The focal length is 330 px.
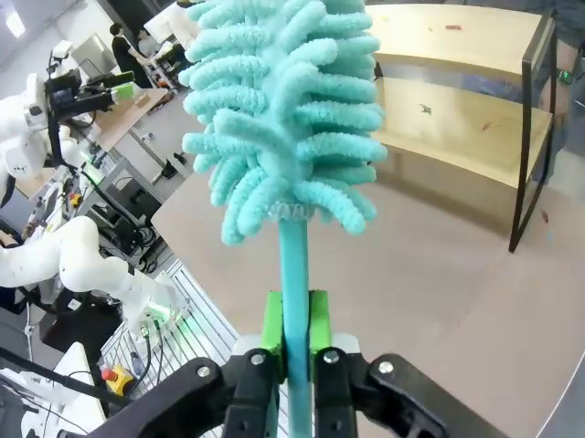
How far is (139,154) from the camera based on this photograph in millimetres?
2989

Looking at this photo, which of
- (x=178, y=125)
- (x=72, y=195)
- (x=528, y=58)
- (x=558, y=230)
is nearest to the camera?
(x=528, y=58)

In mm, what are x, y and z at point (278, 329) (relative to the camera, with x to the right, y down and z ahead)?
(-5, 39, 117)

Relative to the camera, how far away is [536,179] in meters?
0.523

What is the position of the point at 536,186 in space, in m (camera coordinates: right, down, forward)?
(0.477, -0.075, 0.517)

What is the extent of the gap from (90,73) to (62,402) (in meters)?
5.897

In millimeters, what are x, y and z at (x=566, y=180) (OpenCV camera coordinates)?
(544, -89, 486)

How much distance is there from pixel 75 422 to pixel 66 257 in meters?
0.538

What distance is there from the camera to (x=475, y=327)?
1.468ft

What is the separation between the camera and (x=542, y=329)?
38.5cm

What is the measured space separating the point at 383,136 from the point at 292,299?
50.3cm

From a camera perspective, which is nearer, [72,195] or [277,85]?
[277,85]

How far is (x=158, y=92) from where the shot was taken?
2066 millimetres

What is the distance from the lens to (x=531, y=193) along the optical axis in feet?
1.691

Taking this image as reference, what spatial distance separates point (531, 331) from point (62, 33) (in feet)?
21.892

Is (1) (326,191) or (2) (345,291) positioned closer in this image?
(1) (326,191)

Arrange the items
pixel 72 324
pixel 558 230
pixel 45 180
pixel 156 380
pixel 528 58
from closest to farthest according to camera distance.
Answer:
pixel 528 58 → pixel 558 230 → pixel 156 380 → pixel 72 324 → pixel 45 180

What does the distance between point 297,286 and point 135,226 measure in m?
2.430

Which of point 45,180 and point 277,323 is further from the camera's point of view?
point 45,180

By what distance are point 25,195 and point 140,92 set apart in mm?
1551

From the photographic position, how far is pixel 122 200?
93.75 inches

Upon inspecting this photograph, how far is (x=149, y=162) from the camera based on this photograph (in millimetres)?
3090

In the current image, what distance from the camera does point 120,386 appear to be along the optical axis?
81.3cm
